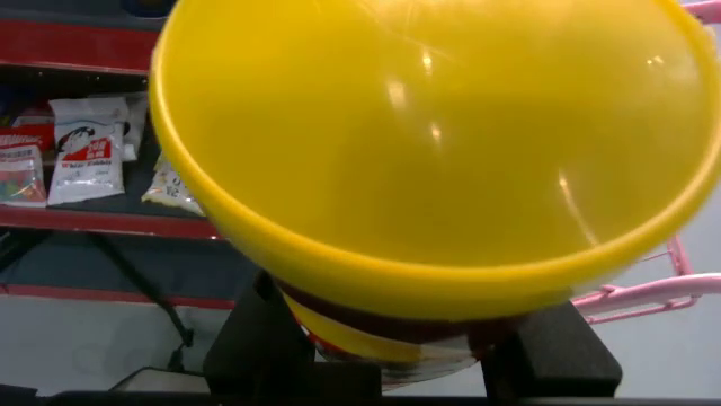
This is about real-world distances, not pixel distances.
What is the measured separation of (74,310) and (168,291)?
0.316 metres

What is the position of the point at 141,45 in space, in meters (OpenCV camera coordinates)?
(-0.206, -0.151, 0.357)

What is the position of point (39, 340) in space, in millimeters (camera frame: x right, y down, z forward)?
(-910, 393, 1080)

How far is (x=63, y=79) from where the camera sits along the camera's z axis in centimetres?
80.8

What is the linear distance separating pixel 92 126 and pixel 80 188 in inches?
5.11

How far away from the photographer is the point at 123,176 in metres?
0.753

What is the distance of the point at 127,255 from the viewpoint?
1.088 m

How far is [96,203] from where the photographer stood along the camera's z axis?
72.9 centimetres

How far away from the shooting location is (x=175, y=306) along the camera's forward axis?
3.650 ft

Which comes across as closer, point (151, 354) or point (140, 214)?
point (140, 214)

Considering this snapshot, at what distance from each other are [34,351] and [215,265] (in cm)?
56.1

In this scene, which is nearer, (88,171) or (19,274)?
(88,171)

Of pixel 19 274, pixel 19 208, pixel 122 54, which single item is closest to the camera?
pixel 122 54

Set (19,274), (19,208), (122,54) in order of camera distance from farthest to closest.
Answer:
(19,274)
(19,208)
(122,54)

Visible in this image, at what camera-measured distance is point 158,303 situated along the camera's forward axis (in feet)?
3.485

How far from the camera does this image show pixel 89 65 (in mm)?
372

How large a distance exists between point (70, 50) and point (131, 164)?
450mm

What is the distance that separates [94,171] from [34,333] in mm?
702

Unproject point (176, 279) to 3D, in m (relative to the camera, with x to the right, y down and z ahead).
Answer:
(-0.515, 0.217, 1.066)

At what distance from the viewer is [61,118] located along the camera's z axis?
2.475 ft

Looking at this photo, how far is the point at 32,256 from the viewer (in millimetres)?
1089

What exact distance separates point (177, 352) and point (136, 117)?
0.673 metres

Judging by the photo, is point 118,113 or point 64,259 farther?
point 64,259
